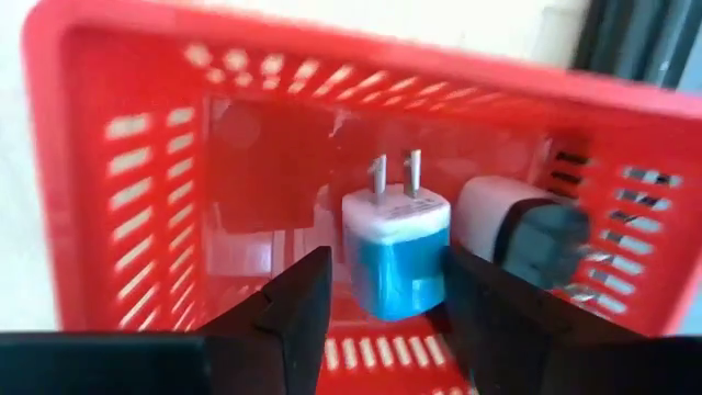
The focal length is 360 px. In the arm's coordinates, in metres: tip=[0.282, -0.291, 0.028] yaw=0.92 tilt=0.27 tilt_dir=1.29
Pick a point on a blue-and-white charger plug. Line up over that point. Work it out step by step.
Blue-and-white charger plug: at (394, 258)
Spot straight below the gripper: (387, 260)
Offset right in the picture ~ -0.002 m
Offset up in the picture ~ 0.004 m
Picture right, in the arm's axes = (cos(yaw), sin(yaw)) = (cos(0.92), sin(0.92)) = (0.606, 0.796)
Picture up, in the arm's axes = (-sin(yaw), cos(yaw)) = (-0.796, 0.606)
Move = offset right * picture right + offset up * picture up = -0.002 * (0.606, 0.796) + 0.004 * (-0.796, 0.606) = (-0.004, 0.001) m
New position = tip + move = (0.282, -0.291) + (-0.004, 0.001) = (0.278, -0.290) m
Distance to move = sqrt((-0.004)**2 + 0.001**2) = 0.004 m
Lined up before the move (within 0.02 m)? 0.004 < 0.02, so yes
